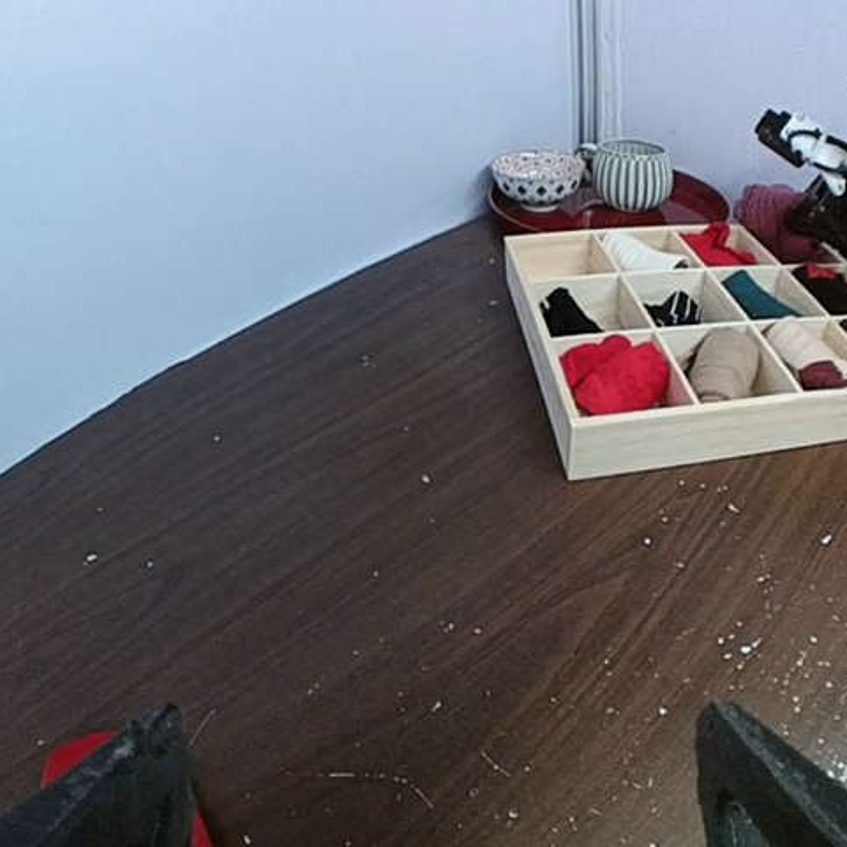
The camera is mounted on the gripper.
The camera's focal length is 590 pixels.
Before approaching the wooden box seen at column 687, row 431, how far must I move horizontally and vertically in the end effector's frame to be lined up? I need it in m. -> Go 0.157 metres to the right and 0.061 metres down.
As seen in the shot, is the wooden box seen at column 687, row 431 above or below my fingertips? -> In the shot, the wooden box seen at column 687, row 431 is above the fingertips.
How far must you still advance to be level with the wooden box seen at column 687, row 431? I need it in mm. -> Close to 273 millimetres.
